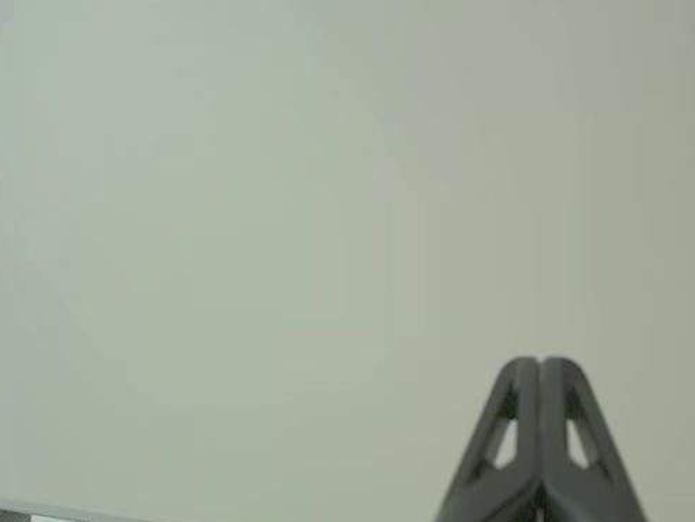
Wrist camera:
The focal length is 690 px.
The camera sees the spot at pixel (314, 59) at a depth of 70.8cm.
The camera sees the spot at pixel (23, 281) at a depth of 89.9cm.
The camera sees the spot at pixel (111, 393) at a depth of 94.9cm.
The camera sees the spot at pixel (519, 299) at a depth of 75.7cm.
The camera sees the spot at pixel (55, 271) at a depth of 88.4cm.
The camera sees the spot at pixel (394, 470) at a depth of 90.4cm.
